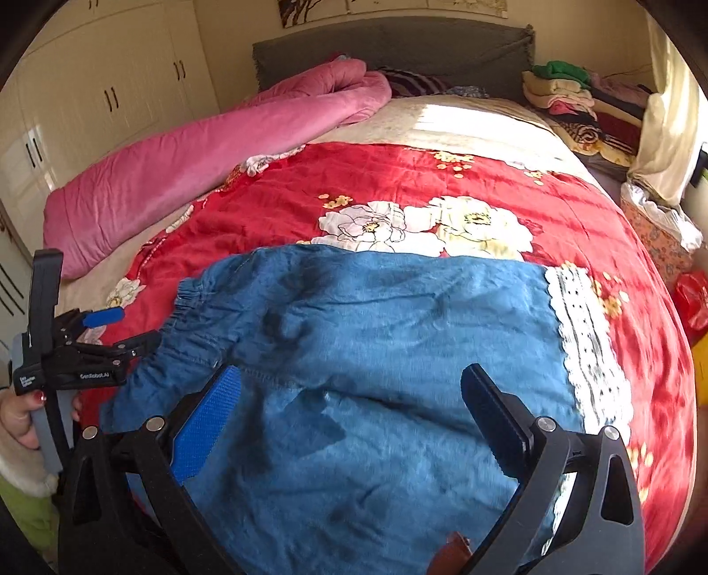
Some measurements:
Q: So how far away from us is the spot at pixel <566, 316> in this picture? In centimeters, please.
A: 21.8
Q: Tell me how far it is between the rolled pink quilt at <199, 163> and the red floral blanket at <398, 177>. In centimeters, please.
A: 47.2
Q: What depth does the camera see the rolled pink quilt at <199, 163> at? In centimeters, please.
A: 53.4
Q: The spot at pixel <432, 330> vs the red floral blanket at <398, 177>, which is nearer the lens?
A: spot at pixel <432, 330>
